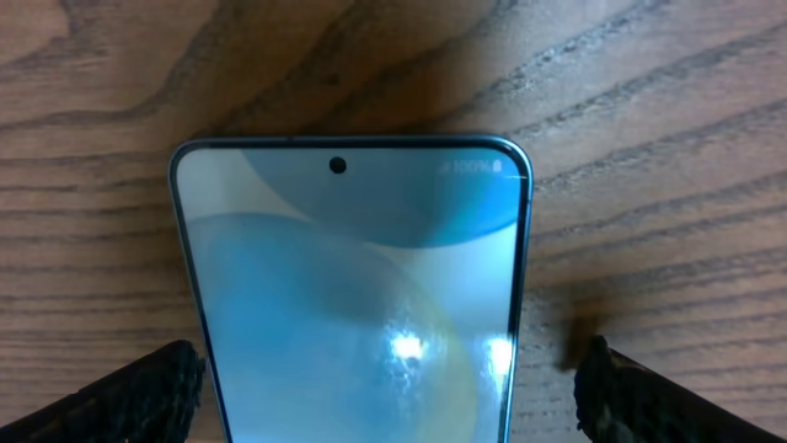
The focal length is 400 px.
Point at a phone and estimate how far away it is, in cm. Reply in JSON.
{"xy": [357, 295], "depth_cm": 9.3}
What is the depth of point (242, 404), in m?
0.109
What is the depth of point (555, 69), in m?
0.078
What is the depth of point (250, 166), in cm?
8.5
